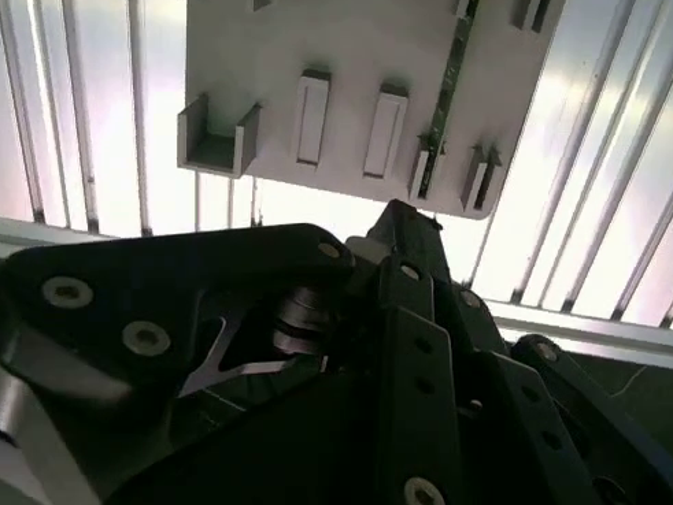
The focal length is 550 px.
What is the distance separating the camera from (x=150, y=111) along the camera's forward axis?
1.176ft

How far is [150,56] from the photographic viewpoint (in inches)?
13.39

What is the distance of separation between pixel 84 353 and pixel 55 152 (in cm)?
35.9

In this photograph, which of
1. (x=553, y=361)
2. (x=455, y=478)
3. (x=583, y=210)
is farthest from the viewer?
(x=583, y=210)

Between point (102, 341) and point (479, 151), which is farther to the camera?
point (479, 151)

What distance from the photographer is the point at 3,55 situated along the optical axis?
1.143ft

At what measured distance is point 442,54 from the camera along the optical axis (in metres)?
0.312

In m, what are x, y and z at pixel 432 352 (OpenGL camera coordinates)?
(0.017, -0.017, -0.094)

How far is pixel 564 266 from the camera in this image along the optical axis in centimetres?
38.5

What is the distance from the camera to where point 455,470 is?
71mm

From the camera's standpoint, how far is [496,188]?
0.335 meters

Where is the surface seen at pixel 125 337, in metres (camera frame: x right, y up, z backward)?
(-0.028, -0.011, -0.075)

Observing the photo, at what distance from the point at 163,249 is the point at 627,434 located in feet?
0.300

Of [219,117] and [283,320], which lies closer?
[283,320]

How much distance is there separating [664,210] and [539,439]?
337 millimetres

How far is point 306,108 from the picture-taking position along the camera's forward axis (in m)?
0.329

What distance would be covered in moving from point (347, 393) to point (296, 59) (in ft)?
0.898

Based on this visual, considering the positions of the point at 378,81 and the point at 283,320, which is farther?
the point at 378,81

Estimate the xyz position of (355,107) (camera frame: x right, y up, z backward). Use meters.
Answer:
(0.012, 0.089, -0.333)

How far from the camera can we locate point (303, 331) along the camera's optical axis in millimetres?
114

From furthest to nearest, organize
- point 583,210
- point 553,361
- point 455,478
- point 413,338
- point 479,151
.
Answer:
point 583,210 > point 479,151 > point 553,361 > point 413,338 > point 455,478

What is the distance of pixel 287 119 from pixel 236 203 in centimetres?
7.6

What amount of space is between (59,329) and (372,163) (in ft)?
0.932
